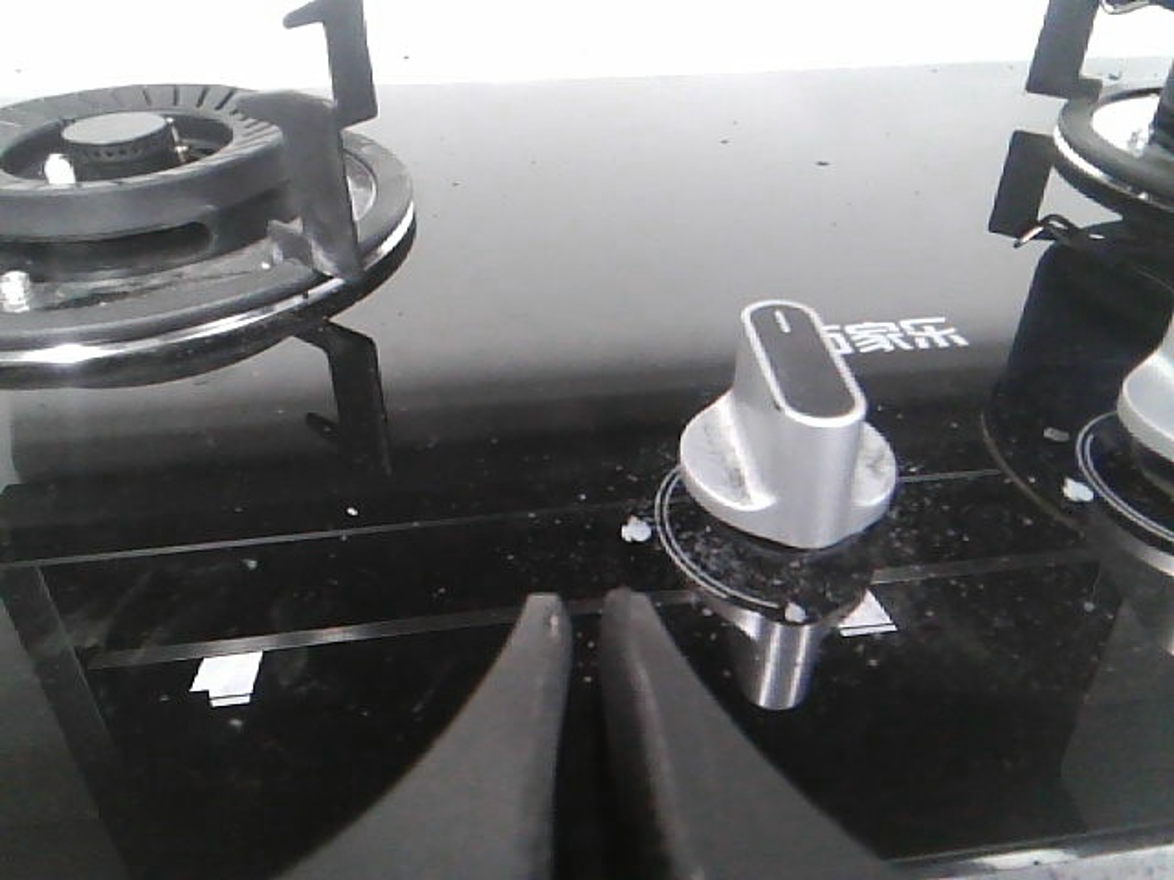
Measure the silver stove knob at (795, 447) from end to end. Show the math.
Real span: about 3.7 cm
Edge pixels: (753, 534), (841, 356)
Apparent span = sqrt((841 - 753)^2 + (534 - 356)^2) = 199 px
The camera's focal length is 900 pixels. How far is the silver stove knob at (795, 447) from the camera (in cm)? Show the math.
Depth = focal length * real span / apparent span = 900 * 3.7 / 199 = 16.7 cm
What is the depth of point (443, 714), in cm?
15.6
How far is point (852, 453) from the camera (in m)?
0.16
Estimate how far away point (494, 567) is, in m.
0.19
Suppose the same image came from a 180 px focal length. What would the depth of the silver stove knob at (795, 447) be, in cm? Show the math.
Depth = focal length * real span / apparent span = 180 * 3.7 / 199 = 3.3 cm
